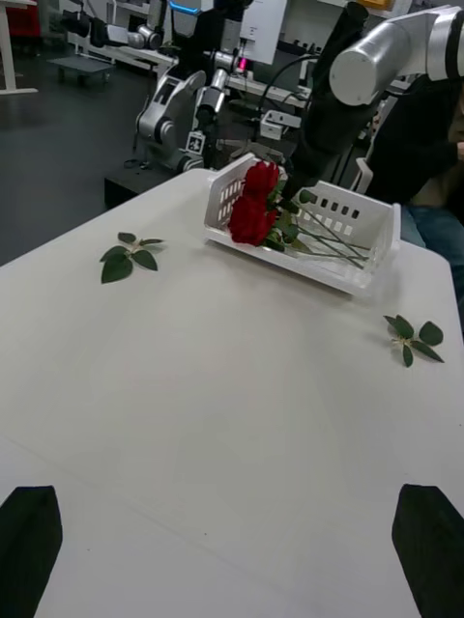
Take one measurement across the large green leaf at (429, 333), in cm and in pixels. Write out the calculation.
True size ≈ 4.3 cm
Opposite edges: (421, 328), (441, 341)
Apparent size = √((441 − 421)² + (341 − 328)²) = 24 px
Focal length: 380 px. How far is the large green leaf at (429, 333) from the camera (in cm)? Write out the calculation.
Depth = focal length × true size ÷ apparent size = 380 × 4.3 ÷ 24 = 68.1 cm
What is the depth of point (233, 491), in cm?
38.3
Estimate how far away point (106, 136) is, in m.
3.52
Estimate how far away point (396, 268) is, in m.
0.85
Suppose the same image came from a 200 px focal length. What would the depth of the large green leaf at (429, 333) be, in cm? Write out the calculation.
Depth = focal length × true size ÷ apparent size = 200 × 4.3 ÷ 24 = 35.8 cm
